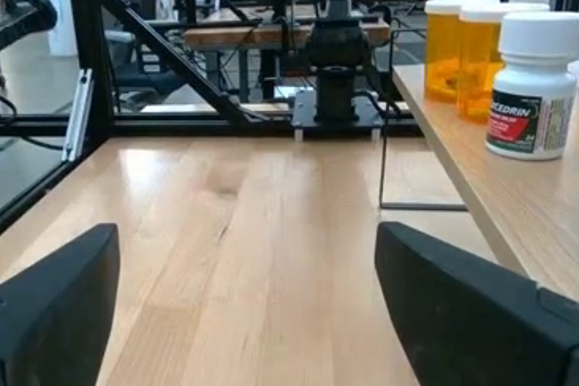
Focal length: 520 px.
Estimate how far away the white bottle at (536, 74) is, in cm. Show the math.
Actual span ≈ 6.9 cm
Edge pixels: (523, 158), (546, 11)
Apparent span = √((546 - 523)² + (158 - 11)²) = 149 px
Depth = focal length · actual span / apparent span = 520 · 6.9 / 149 = 24.1 cm
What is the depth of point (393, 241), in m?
0.103
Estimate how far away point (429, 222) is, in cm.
50.2
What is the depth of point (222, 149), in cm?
74.3
